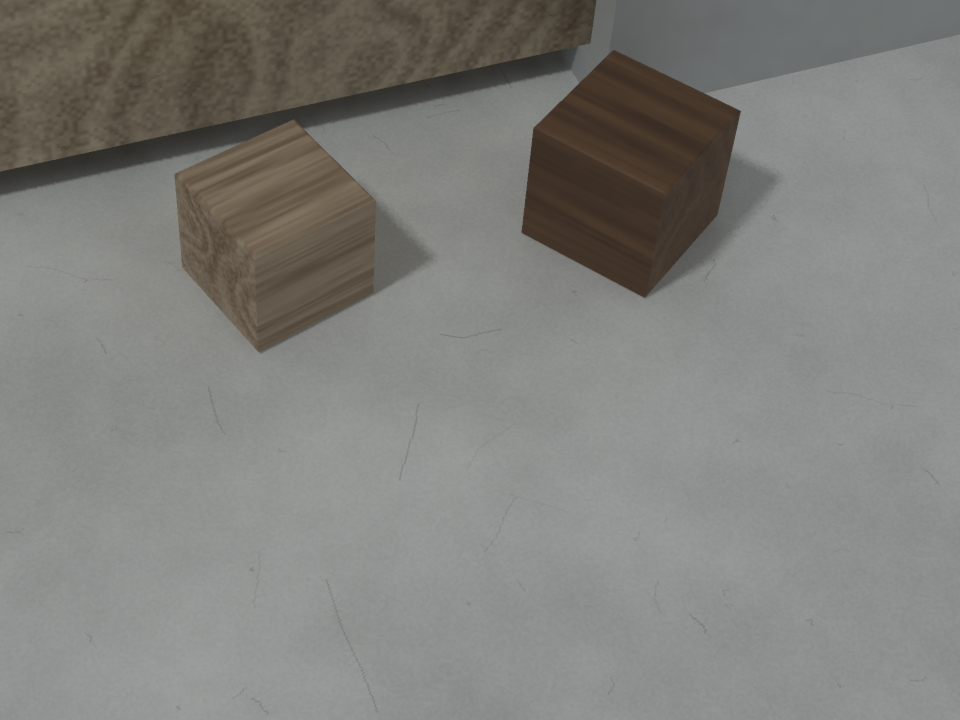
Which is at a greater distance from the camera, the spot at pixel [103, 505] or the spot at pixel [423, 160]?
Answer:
spot at pixel [423, 160]
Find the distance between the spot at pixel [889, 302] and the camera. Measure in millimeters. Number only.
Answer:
413
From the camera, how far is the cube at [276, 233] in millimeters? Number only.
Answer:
373
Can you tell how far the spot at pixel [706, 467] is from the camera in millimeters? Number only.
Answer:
379
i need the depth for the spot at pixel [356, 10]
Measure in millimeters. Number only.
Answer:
414
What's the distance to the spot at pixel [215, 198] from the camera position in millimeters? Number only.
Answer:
378
